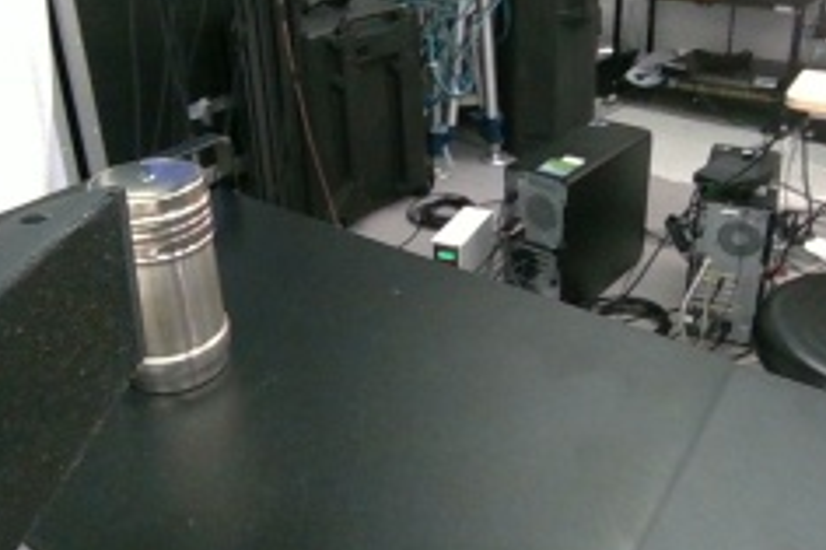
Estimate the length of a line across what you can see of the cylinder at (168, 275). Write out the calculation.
Real size ≈ 8.5 cm
Opposite edges: (144, 159), (192, 385)
Size in the image = √((192 − 144)² + (385 − 159)²) = 231 px
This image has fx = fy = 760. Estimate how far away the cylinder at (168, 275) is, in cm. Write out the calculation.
Depth = focal length × real size / size in the image = 760 × 8.5 / 231 = 28.0 cm
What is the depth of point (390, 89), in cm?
216.1
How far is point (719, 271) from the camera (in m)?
1.58
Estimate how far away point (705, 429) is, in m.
0.26
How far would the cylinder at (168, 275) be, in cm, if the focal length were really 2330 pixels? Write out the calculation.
Depth = focal length × real size / size in the image = 2330 × 8.5 / 231 = 85.7 cm
